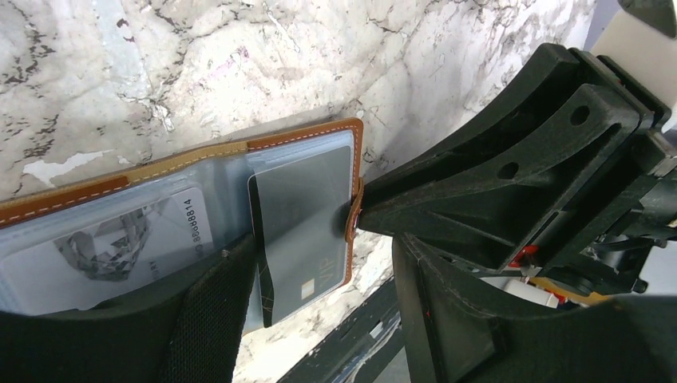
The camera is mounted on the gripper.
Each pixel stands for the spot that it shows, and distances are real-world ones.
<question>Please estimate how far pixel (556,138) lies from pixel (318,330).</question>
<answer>7.2in</answer>
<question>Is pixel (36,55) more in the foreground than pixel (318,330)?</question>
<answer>yep</answer>
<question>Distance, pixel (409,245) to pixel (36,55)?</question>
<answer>4.7in</answer>
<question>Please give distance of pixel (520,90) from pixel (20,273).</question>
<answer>7.7in</answer>
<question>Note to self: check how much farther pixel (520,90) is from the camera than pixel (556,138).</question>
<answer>1.0in</answer>
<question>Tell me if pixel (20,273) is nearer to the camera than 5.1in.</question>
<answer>yep</answer>
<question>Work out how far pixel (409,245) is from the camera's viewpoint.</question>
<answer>4.9in</answer>
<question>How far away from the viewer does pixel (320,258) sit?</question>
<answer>7.1in</answer>
